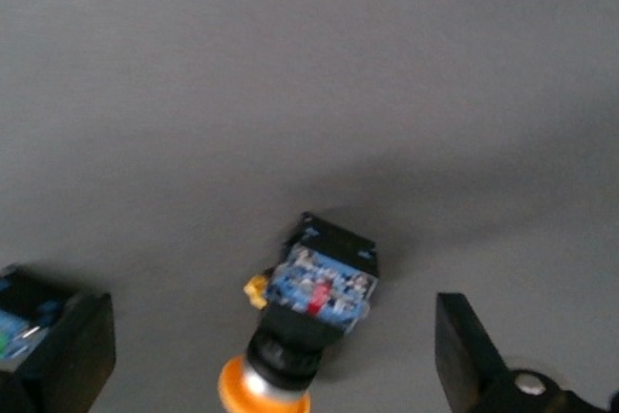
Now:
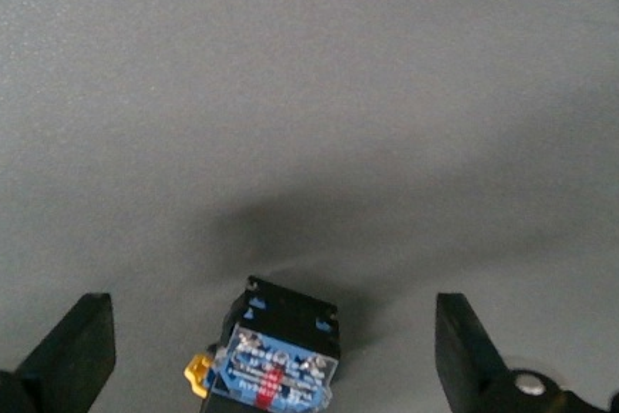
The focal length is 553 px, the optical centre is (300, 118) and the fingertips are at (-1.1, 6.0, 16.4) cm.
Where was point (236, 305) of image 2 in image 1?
[294, 232]
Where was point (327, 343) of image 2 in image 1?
[369, 266]
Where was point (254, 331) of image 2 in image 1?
[310, 249]
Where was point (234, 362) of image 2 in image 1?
[291, 275]
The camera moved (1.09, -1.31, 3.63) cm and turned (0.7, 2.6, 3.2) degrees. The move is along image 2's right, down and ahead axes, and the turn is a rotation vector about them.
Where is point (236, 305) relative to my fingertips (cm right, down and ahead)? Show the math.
In image 1: (294, 232)
Lens distortion: small
With the camera's turn undone = (294, 232) rotated by (-0.7, -2.6, -3.2) degrees = (275, 240)
Shift in y = 240 − 305 = -65 px
Pixels from centre = 240 − 118 = 122 px
Depth = (focal length × move down − pixels from centre × move ahead) / shift = (553 × (-1.31) − 122 × 3.63) / (-65) = (-724.43 − 442.86) / (-65) = -1167.29 / (-65) = 18.0 cm
Right of the camera = (x − centre x) × depth / focal length = (236 − 300) × 18.0 / 553 = -2.1 cm
Down from the camera = (y − centre y) × depth / focal length = (305 − 118) × 18.0 / 553 = 6.1 cm
From the fingertips = (right, down, depth) − fingertips = (-2.1, 6.1, 18.0) − (-1.1, 6.0, 16.4) = (-1.0, 0.1, 1.6) cm
Between the fingers? no
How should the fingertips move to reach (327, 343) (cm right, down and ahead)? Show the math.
In image 1: (369, 266)
Lens distortion: small
With the camera's turn undone = (369, 266) rotated by (-0.7, -2.6, -3.2) degrees = (352, 269)
Shift in y = 269 − 343 = -74 px
Pixels from centre = 269 − 118 = 151 px
Depth = (focal length × move down − pixels from centre × move ahead) / shift = (553 × (-1.31) − 151 × 3.63) / (-74) = (-724.43 − 548.13) / (-74) = -1272.56 / (-74) = 17.2 cm
Right of the camera = (x − centre x) × depth / focal length = (327 − 300) × 17.2 / 553 = 0.8 cm
Down from the camera = (y − centre y) × depth / focal length = (343 − 118) × 17.2 / 553 = 7.0 cm
From the fingertips = (right, down, depth) − fingertips = (0.8, 7.0, 17.2) − (-1.1, 6.0, 16.4) = (1.9, 1.0, 0.8) cm
Between the fingers? maybe
